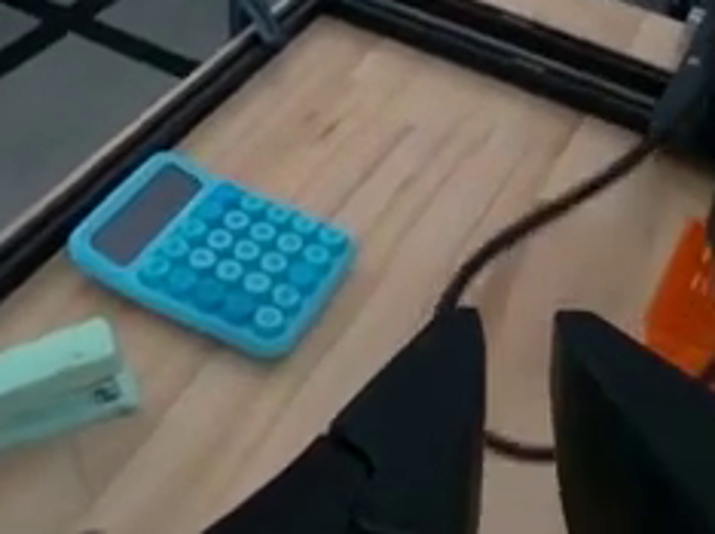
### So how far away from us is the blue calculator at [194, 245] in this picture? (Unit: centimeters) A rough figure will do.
62 cm

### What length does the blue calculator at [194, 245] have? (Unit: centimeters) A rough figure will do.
16 cm

